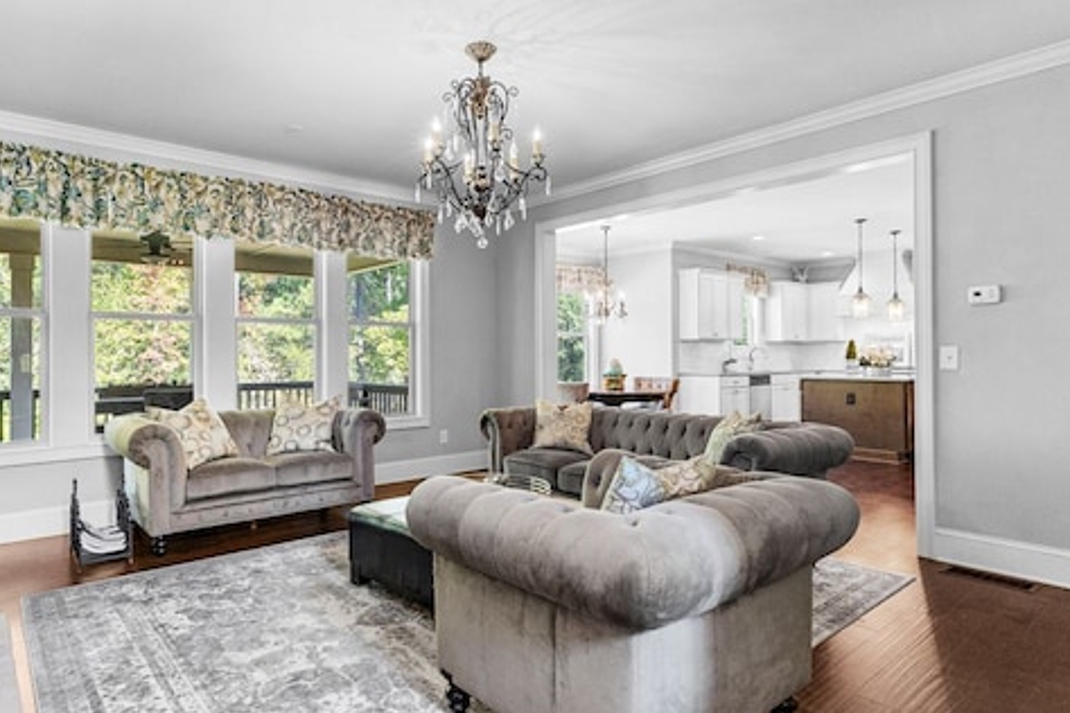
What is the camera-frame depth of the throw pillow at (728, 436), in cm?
368.3
